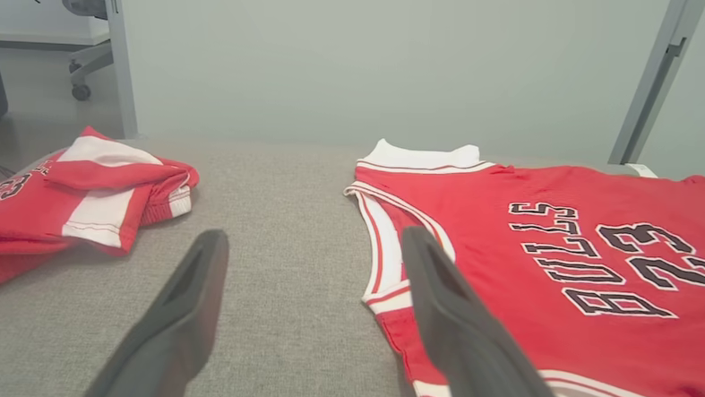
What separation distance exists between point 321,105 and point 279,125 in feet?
0.31

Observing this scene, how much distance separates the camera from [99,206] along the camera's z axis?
32.0 centimetres

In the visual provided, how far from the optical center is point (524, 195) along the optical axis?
1.479 ft

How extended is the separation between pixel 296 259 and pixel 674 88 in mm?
897

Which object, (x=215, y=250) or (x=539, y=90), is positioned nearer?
(x=215, y=250)

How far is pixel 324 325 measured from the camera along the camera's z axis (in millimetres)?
279

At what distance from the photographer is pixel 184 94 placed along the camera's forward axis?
840mm

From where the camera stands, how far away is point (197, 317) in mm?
78

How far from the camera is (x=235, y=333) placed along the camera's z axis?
26.5 centimetres

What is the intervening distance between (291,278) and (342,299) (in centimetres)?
4.1

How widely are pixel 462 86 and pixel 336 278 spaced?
64.1cm

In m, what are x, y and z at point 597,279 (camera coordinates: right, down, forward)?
(0.184, 0.061, 0.339)

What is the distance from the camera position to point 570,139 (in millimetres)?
917

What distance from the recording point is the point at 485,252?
13.91 inches

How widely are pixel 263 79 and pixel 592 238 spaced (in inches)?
25.07

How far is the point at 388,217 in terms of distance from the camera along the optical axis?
390 millimetres

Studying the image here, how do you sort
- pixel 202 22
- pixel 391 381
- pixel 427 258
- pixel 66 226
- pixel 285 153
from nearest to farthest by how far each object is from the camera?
pixel 427 258, pixel 391 381, pixel 66 226, pixel 285 153, pixel 202 22

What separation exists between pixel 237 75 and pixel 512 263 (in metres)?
0.66

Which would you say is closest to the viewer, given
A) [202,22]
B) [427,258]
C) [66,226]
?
[427,258]

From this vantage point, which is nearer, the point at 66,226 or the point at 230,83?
the point at 66,226

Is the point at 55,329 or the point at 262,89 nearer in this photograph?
the point at 55,329

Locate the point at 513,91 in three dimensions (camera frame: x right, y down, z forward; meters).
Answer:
(0.306, -0.203, 0.865)

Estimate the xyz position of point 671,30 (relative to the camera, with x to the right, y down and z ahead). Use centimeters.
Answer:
(57.8, -30.5, 82.5)
